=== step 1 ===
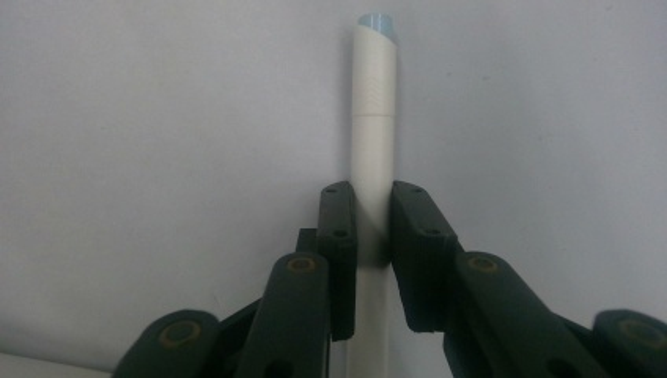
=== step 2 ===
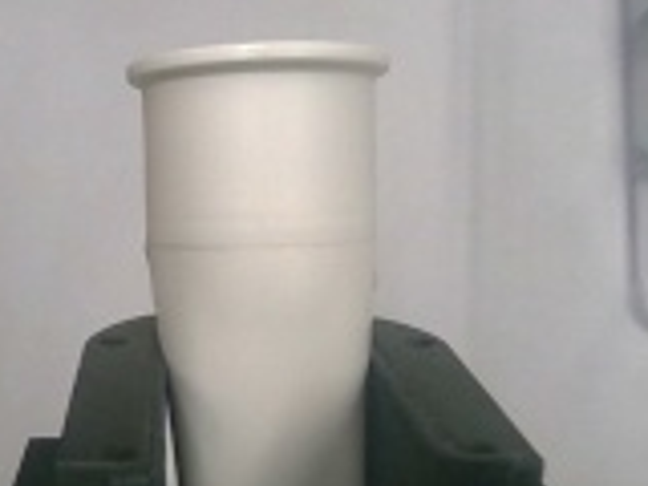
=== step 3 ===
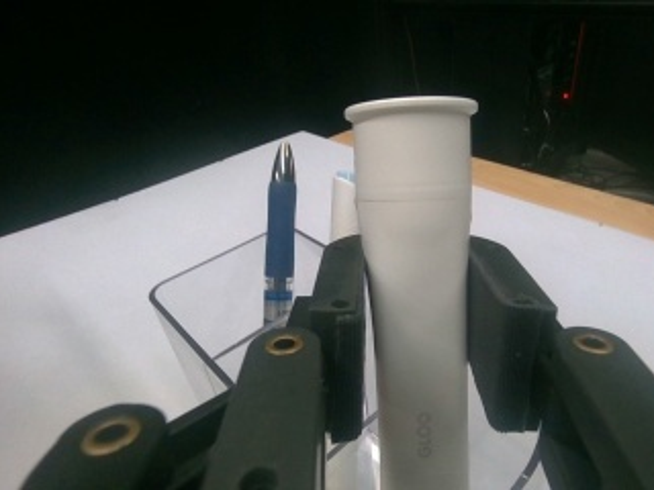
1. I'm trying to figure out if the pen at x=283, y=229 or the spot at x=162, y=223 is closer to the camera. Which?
the pen at x=283, y=229
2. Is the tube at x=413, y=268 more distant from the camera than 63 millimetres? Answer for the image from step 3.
yep
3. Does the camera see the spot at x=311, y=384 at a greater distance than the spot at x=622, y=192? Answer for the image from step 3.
nope
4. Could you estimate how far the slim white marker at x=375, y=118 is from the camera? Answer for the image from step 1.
84 millimetres
